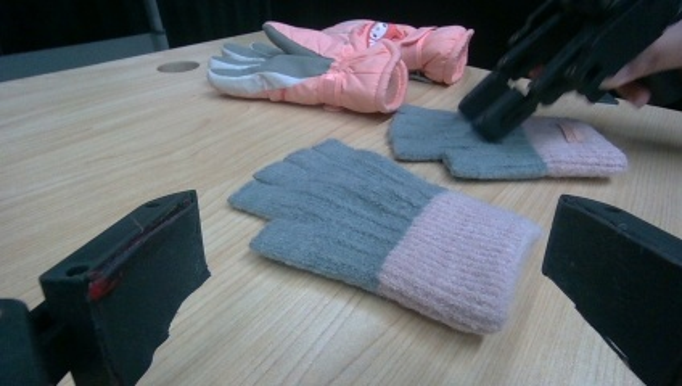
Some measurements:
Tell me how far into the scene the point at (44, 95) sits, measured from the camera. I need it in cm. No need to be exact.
about 35 cm
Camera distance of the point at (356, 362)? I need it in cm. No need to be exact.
about 13 cm
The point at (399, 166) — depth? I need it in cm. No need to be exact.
about 23 cm
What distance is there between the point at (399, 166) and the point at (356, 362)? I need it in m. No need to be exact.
about 0.13 m
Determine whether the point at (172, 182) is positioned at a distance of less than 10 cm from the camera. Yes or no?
no
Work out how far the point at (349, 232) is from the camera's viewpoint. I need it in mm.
about 173 mm
